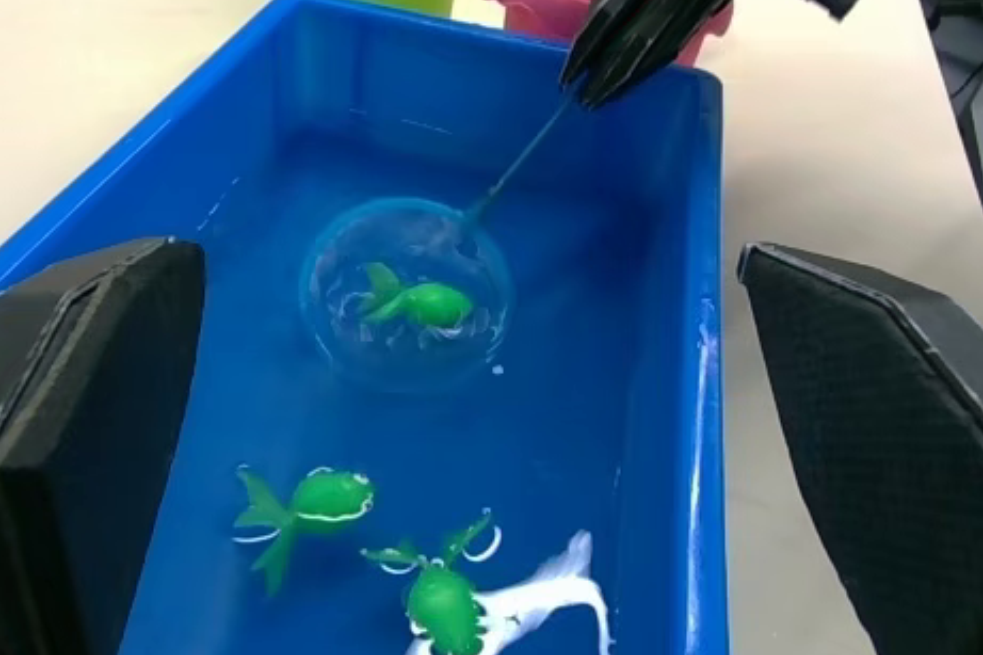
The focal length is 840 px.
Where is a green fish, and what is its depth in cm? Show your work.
Location: (431, 306)
Endpoints: (371, 291), (469, 301)
Span in pixels = √((469 - 371)² + (301 - 291)²) = 99 px
Real span ≈ 3.5 cm
Depth = focal length × real span / span in pixels = 840 × 3.5 / 99 = 29.7 cm
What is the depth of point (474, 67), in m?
0.333
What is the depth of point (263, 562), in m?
0.217
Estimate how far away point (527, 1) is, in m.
0.345
